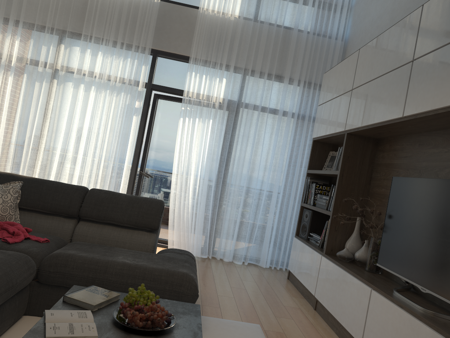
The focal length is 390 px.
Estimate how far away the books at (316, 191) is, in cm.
446.4
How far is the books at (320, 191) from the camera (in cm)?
435.6
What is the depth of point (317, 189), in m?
4.490
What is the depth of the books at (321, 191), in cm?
429.2
